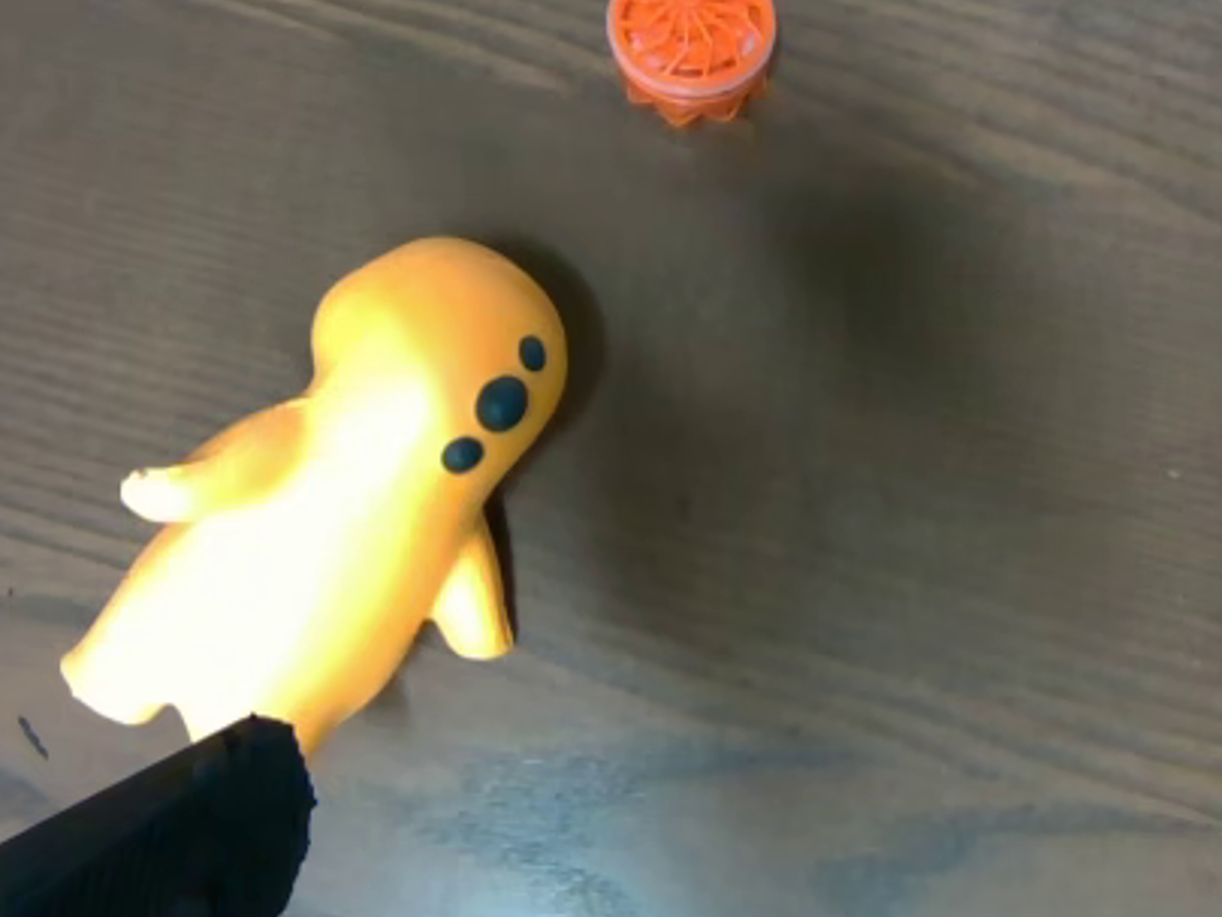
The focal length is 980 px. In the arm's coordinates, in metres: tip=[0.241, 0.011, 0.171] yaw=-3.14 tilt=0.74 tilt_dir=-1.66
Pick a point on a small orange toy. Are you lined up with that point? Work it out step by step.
Small orange toy: pixel (686, 31)
Where the gripper would land, going straight down: (697, 729)
Offset right in the image ≈ -0.010 m
Offset up in the image ≈ 0.203 m
Image right, in the arm's axes = (cos(yaw), sin(yaw)) = (cos(-3.14), sin(-3.14)) = (-1.000, -0.002)
Image up, in the arm's axes = (-sin(yaw), cos(yaw)) = (0.002, -1.000)
Move = offset right × image right + offset up × image up = -0.010 × (-1.000, -0.002) + 0.203 × (0.002, -1.000) = (0.010, -0.203) m
Goal = tip + move = (0.241, 0.011) + (0.010, -0.203) = (0.251, -0.192) m
Distance to move = √(0.010² + (-0.203)²) = 0.203 m
Lined up (within 0.02 m)? 0.203 ≥ 0.02, so no
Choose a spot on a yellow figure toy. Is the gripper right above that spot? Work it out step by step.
Yellow figure toy: pixel (357, 499)
Where the gripper would land, going straight down: (697, 729)
Offset right in the image ≈ -0.079 m
Offset up in the image ≈ 0.050 m
Image right, in the arm's axes = (cos(yaw), sin(yaw)) = (cos(-3.14), sin(-3.14)) = (-1.000, -0.002)
Image up, in the arm's axes = (-sin(yaw), cos(yaw)) = (0.002, -1.000)
Move = offset right × image right + offset up × image up = -0.079 × (-1.000, -0.002) + 0.050 × (0.002, -1.000) = (0.079, -0.050) m
Goal = tip + move = (0.241, 0.011) + (0.079, -0.050) = (0.320, -0.039) m
Distance to move = √(0.079² + (-0.050)²) = 0.093 m
Lined up (within 0.02 m)? 0.093 ≥ 0.02, so no
